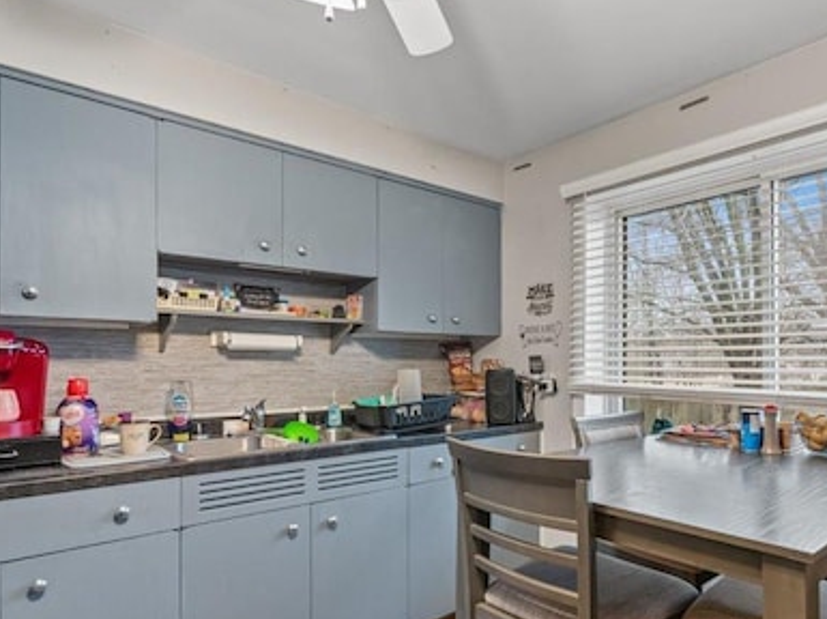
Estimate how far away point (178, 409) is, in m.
2.342
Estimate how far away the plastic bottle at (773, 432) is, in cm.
189.6
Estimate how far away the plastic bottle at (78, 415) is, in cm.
196.2
